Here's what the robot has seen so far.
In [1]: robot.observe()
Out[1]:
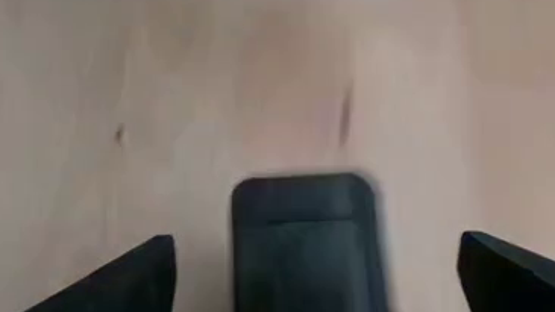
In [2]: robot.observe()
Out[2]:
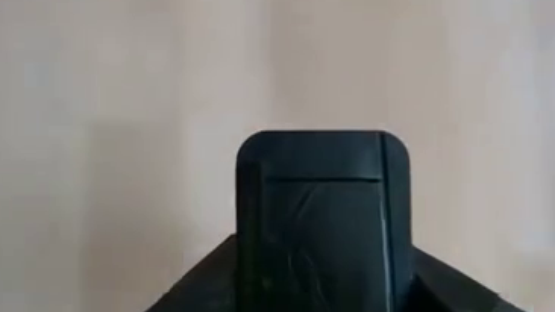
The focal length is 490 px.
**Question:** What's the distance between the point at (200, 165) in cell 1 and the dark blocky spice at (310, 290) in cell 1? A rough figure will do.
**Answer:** That's roughly 10 centimetres.

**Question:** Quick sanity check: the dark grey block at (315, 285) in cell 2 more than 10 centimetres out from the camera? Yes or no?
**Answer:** No

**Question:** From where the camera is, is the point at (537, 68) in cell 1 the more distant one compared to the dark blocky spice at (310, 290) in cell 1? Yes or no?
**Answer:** Yes

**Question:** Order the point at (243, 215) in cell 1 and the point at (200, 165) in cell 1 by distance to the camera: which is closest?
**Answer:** That's the point at (243, 215) in cell 1.

